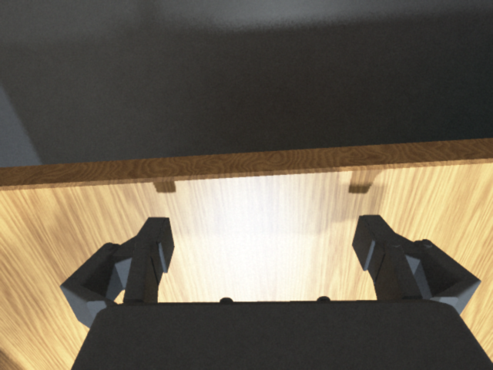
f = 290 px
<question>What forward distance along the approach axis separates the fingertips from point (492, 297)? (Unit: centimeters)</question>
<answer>Approximately 2.2 cm.</answer>
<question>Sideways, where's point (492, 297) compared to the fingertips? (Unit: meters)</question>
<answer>It comes to 0.184 m to the right.</answer>
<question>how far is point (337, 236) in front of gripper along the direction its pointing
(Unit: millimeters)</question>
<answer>Looks like 23 mm.</answer>
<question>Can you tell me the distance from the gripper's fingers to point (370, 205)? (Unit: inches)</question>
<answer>approx 2.8 in</answer>
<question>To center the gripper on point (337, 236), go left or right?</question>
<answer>Should be right.</answer>
